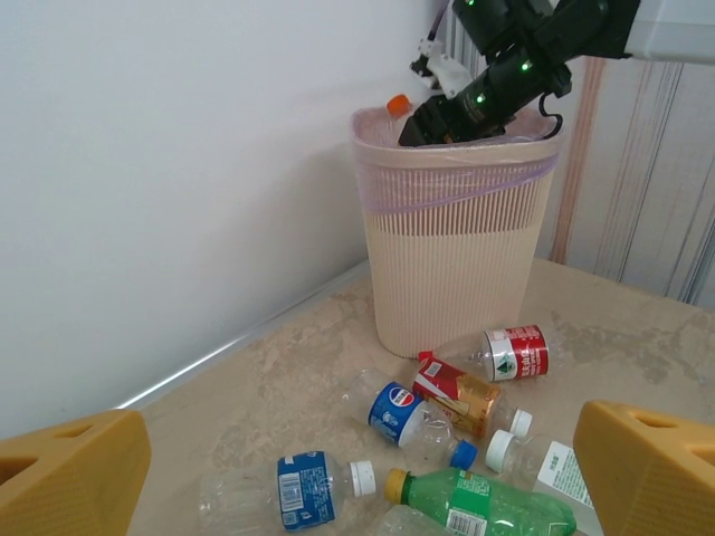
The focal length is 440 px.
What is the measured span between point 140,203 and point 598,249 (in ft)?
2.576

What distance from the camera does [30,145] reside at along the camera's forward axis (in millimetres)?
479

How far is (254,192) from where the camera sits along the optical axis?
703 mm

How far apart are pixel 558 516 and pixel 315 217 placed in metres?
0.595

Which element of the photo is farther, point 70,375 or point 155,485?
point 70,375

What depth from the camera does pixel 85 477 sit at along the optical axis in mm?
75

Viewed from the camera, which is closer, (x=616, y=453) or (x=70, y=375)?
(x=616, y=453)

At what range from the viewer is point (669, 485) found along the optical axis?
6.6cm

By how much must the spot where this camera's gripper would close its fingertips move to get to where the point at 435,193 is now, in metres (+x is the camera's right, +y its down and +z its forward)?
(0.086, -0.110, 0.367)

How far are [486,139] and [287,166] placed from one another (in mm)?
355

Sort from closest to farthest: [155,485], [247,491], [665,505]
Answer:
1. [665,505]
2. [247,491]
3. [155,485]

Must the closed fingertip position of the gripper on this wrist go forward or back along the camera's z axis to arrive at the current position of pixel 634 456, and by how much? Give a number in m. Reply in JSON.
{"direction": "back", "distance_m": 0.020}

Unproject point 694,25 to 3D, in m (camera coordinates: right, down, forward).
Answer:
(0.260, -0.183, 0.330)

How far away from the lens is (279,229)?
764 mm

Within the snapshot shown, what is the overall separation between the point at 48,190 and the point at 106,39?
0.187 m

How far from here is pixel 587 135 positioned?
754 mm

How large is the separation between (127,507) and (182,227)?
1.946 feet

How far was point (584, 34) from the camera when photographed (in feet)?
1.204

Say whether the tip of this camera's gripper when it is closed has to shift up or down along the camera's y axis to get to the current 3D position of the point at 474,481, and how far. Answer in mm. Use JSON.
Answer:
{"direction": "down", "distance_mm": 156}

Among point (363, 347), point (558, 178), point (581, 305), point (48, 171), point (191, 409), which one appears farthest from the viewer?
point (558, 178)

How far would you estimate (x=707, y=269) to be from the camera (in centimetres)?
70.2

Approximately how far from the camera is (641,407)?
0.513 meters

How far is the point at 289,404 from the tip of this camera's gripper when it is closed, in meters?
0.486

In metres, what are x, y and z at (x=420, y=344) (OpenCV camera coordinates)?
(0.091, 0.107, 0.588)

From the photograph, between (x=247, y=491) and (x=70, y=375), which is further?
(x=70, y=375)

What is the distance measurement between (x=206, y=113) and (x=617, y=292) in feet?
2.310

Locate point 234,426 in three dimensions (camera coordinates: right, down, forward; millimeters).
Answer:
(-145, 196, 528)
